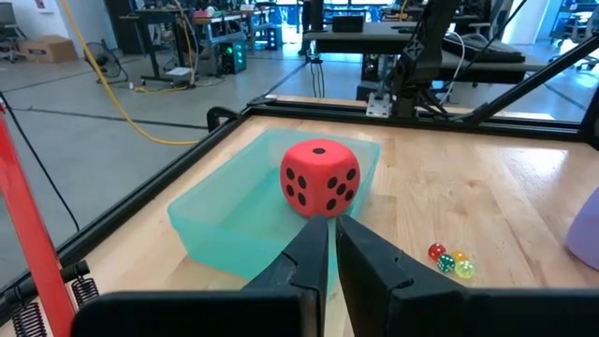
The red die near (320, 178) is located twenty-seven centimetres from the end effector's fingertips.
